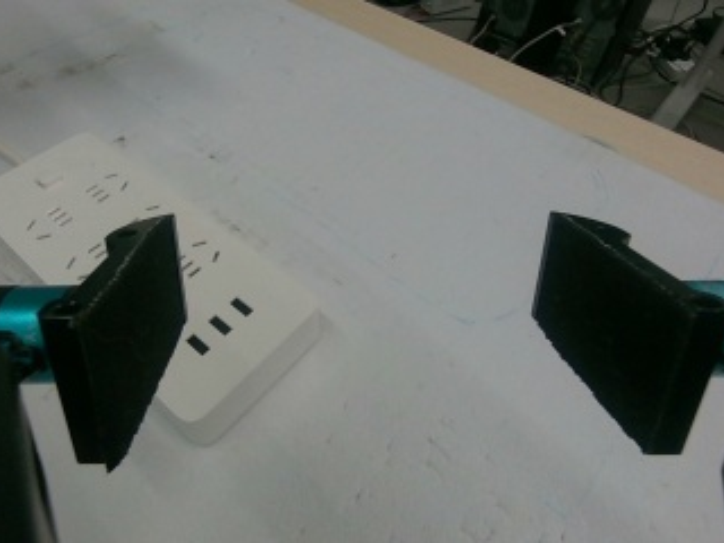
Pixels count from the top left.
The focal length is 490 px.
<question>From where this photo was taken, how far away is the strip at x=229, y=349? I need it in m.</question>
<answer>0.22 m</answer>
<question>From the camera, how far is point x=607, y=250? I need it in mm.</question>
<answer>94 mm</answer>
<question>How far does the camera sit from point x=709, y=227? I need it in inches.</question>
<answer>13 in</answer>
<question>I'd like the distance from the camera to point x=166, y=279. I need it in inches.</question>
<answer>4 in</answer>
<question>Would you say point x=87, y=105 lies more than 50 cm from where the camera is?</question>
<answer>no</answer>
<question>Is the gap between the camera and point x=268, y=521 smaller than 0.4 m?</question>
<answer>yes</answer>
